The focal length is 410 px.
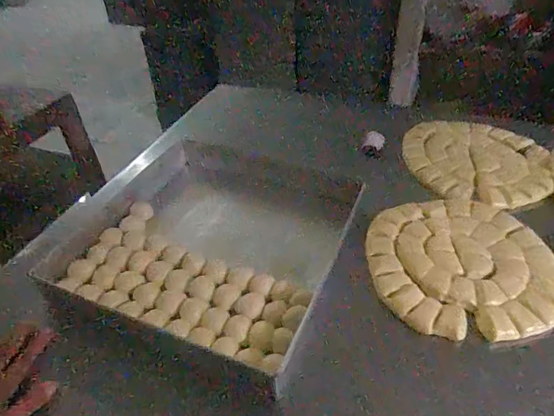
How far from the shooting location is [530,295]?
1.992 feet

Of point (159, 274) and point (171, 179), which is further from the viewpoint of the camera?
point (171, 179)

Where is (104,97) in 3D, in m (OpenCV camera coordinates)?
(-0.291, -0.186, 0.702)

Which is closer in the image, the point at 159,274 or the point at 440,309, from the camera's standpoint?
the point at 440,309

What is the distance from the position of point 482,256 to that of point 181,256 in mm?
502

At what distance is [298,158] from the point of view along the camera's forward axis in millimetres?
910

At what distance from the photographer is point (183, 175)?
0.875m

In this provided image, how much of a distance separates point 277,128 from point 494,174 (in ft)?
1.481

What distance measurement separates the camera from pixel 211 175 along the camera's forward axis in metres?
0.908

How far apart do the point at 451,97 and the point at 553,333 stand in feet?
1.856

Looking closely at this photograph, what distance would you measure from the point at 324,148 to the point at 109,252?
0.486 metres

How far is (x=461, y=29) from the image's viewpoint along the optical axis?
812mm

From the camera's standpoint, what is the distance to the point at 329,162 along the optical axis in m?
0.919

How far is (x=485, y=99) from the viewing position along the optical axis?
0.934 metres

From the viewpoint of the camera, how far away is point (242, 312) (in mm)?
608

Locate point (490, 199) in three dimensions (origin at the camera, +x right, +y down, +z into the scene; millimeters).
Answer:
(403, -17, 773)

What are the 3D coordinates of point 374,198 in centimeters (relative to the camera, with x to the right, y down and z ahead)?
(22.5, -2.2, 95.1)

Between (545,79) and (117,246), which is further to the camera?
(545,79)

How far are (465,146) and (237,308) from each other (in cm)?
62.7

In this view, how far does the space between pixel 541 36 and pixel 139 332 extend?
0.917m

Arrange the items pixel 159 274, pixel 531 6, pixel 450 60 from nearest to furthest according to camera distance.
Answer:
pixel 159 274 → pixel 531 6 → pixel 450 60

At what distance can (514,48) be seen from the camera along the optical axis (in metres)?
0.848

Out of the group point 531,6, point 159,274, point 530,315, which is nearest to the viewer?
point 530,315
